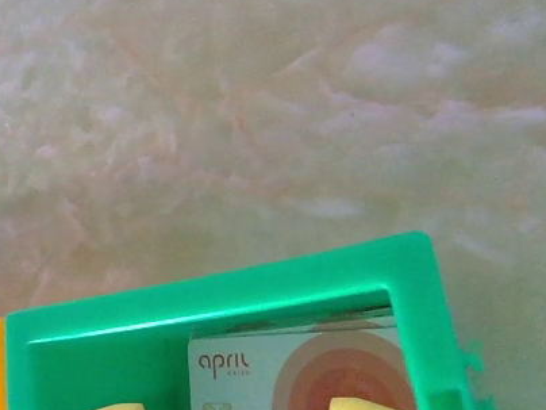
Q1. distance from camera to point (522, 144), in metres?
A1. about 0.180 metres

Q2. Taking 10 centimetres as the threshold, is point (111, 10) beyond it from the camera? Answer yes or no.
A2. yes

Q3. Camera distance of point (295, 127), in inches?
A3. about 8.3 inches

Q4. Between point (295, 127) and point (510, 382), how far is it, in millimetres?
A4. about 116 millimetres

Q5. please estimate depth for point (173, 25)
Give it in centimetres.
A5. about 24.2 centimetres

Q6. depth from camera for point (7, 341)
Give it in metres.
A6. about 0.145 metres

